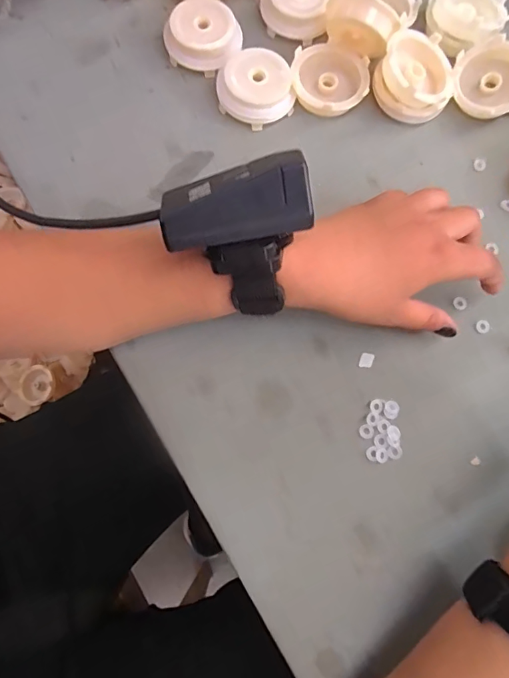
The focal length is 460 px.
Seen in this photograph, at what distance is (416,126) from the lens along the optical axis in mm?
348

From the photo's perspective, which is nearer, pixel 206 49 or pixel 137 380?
pixel 137 380

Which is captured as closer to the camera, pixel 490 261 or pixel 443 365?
pixel 490 261

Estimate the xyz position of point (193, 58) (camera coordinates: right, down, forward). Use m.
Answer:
(-0.046, -0.212, 0.342)

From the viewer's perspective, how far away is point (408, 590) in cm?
27.2

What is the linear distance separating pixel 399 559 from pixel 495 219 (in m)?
0.24

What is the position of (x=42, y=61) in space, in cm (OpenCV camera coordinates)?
(-16.1, -21.0, 34.2)

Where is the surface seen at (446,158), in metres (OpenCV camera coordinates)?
(0.145, -0.137, 0.345)

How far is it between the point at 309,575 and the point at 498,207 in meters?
0.29

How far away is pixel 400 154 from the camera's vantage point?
1.127 ft

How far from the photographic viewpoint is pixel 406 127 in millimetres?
348

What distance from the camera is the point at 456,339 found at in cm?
31.1

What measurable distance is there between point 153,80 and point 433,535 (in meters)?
0.38

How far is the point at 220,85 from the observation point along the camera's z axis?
33.7cm

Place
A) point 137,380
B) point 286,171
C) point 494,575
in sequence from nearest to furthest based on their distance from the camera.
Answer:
point 286,171
point 494,575
point 137,380

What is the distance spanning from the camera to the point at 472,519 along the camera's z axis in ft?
0.94

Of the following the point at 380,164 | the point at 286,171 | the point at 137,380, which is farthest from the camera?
the point at 380,164

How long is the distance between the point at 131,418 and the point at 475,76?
15.52 inches

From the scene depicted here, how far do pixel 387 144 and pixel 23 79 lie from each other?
0.909 feet

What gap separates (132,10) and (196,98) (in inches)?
3.80

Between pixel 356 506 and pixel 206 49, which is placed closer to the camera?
pixel 356 506

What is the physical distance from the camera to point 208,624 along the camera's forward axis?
0.35m

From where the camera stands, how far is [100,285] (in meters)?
0.25
